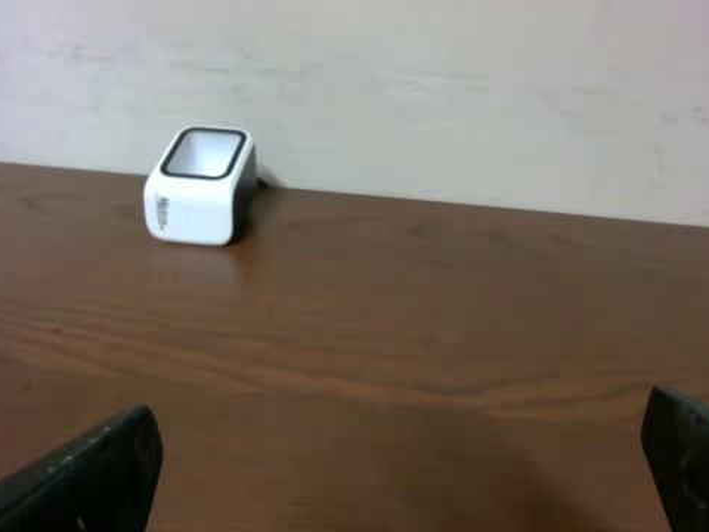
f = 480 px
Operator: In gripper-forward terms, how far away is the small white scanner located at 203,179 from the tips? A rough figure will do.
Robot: 15 inches more.
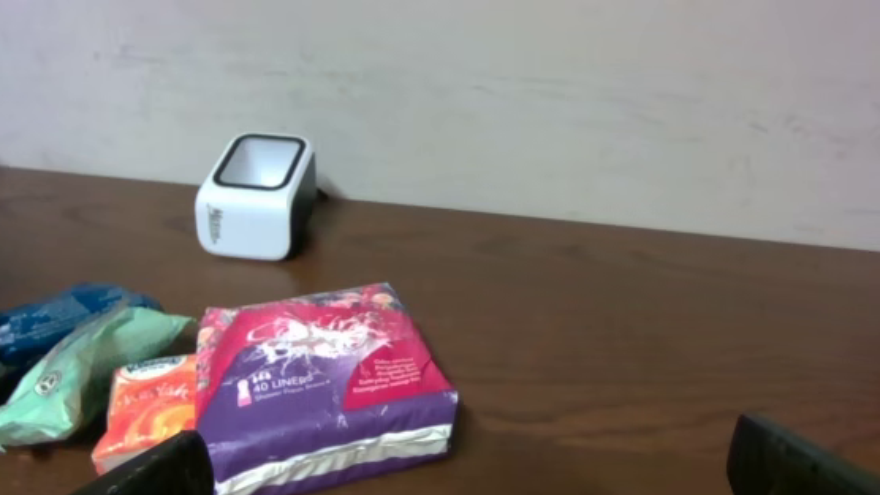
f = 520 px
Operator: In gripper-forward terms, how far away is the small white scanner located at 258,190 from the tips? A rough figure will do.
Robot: 15 inches more.
